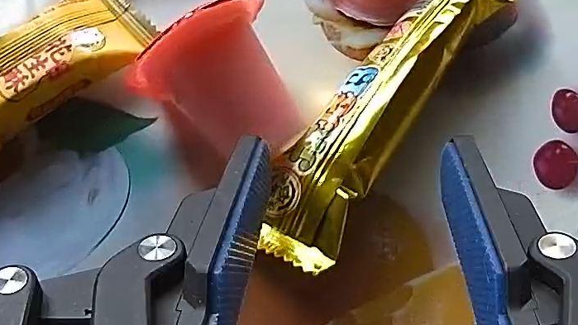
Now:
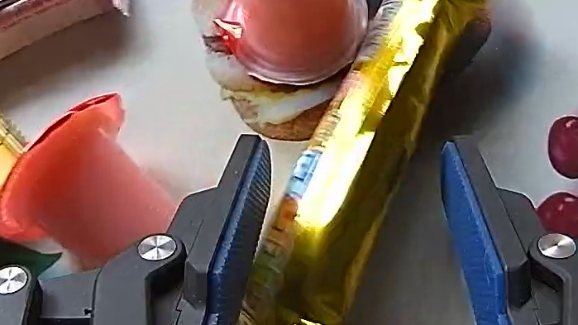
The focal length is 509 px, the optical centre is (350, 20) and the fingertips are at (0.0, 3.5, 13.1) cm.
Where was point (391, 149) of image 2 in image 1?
[423, 75]
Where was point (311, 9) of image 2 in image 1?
out of view
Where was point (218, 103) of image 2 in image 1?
[310, 26]
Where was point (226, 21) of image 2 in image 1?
out of view
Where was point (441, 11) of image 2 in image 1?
out of view
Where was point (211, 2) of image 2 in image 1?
out of view
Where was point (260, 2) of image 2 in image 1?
out of view
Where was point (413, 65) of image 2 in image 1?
[448, 27]
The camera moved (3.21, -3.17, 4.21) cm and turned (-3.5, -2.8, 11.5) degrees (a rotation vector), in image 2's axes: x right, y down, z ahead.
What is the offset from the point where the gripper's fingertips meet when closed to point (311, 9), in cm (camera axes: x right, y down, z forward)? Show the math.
Match in image 1: out of view, so can't triangulate
Depth by eye ≈ 13.6 cm
Right of the camera = (x - centre x) · depth / focal length = (311 - 350) · 13.6 / 509 = -1.0 cm
Down from the camera = (y - centre y) · depth / focal length = (9 - 20) · 13.6 / 509 = -0.3 cm
Offset = (right, down, depth) - fingertips = (-1.0, -0.3, 13.6) - (0.0, 3.5, 13.1) = (-1.0, -3.8, 0.5) cm
Would closing now pinch that exact spot? no
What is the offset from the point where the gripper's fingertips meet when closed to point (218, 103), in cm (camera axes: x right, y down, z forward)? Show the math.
Match in image 1: (310, 26)
Lens distortion: small
With the camera's turn undone = (310, 26) rotated by (3.5, 2.8, -11.5) degrees = (334, 0)
Shift in x = 334 - 218 = 116 px
Pixels from centre = 334 - 350 = -16 px
Depth = (focal length · move right - pixels from centre · move ahead) / shift = (509 · 3.21 - (-16) · 4.21) / 116 = (1633.89 - (-67.36)) / 116 = 1701.25 / 116 = 14.7 cm
Right of the camera = (x - centre x) · depth / focal length = (218 - 350) · 14.7 / 509 = -3.8 cm
Down from the camera = (y - centre y) · depth / focal length = (103 - 20) · 14.7 / 509 = 2.4 cm
Offset = (right, down, depth) - fingertips = (-3.8, 2.4, 14.7) - (0.0, 3.5, 13.1) = (-3.8, -1.1, 1.6) cm
Would closing now pinch that exact spot? no
